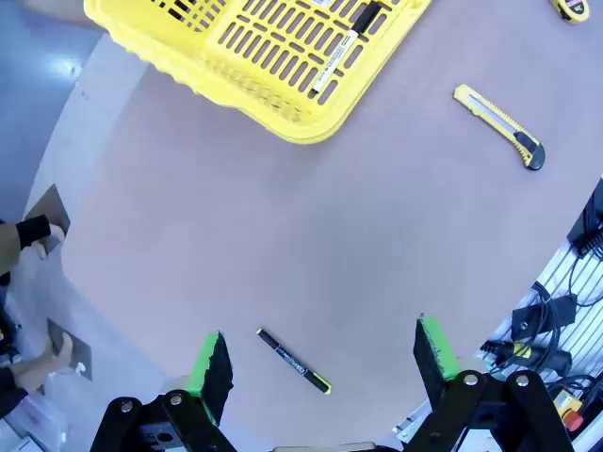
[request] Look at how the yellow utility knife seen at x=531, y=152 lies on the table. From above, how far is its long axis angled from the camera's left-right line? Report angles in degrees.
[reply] 34°.
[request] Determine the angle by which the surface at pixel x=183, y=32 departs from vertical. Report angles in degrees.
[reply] 9°.
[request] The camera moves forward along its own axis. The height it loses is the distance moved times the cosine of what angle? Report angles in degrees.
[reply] 13°.
